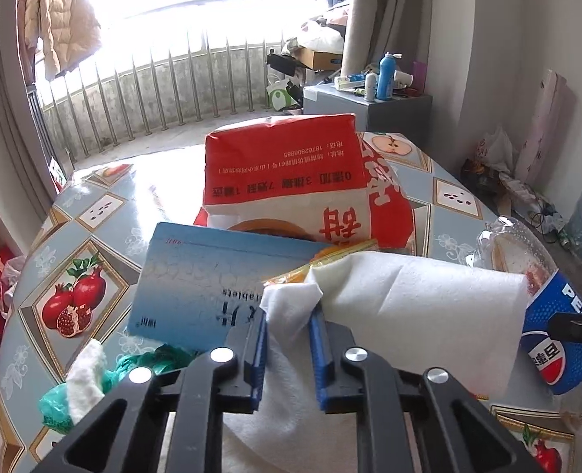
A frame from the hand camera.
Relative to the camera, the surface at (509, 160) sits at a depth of 1.119 meters.
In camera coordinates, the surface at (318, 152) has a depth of 0.154 meters.
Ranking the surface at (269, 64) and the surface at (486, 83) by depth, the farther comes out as the surface at (269, 64).
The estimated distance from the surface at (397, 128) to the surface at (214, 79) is 1.582 meters.
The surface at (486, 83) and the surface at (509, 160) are 0.465 meters apart.
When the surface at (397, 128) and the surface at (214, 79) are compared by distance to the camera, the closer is the surface at (397, 128).
